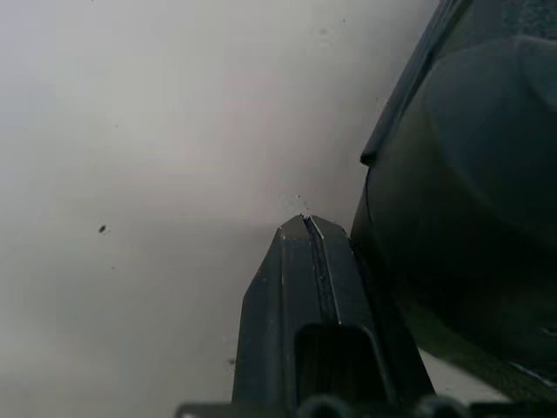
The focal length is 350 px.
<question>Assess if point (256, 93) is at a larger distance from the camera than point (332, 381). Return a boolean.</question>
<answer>True</answer>
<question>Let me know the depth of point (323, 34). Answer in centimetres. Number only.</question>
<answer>11.4</answer>
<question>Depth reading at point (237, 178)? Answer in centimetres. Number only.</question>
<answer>10.5</answer>
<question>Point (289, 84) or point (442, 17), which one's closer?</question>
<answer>point (442, 17)</answer>
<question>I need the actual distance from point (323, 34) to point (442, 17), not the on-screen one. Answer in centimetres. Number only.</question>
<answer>3.8</answer>
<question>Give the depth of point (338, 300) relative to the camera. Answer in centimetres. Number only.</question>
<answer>6.2</answer>
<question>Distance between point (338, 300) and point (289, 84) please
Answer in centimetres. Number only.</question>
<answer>7.5</answer>
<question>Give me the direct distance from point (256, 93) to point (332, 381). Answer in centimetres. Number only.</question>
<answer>8.4</answer>
